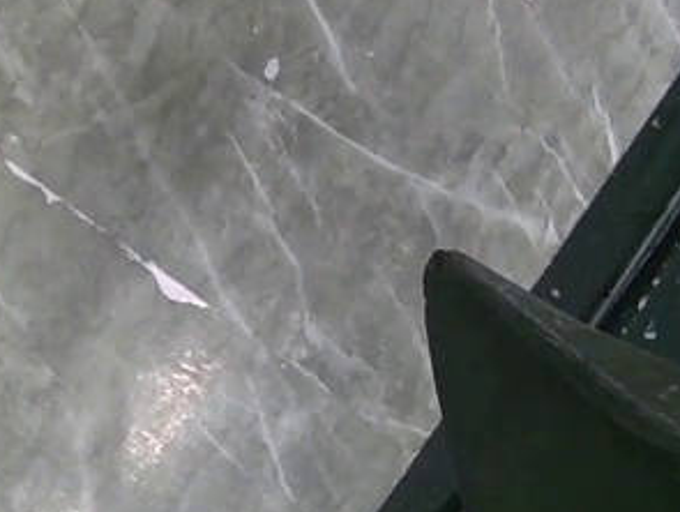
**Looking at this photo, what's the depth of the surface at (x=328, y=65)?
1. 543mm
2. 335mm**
2. 335mm

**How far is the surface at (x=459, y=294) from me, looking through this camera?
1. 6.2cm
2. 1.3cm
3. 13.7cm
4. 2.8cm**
3. 13.7cm

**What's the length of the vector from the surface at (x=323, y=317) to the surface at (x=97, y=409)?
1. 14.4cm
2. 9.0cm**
2. 9.0cm

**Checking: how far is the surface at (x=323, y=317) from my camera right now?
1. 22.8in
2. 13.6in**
2. 13.6in

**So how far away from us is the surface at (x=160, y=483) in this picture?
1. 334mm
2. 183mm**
1. 334mm

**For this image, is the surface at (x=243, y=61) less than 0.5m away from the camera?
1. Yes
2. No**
1. Yes

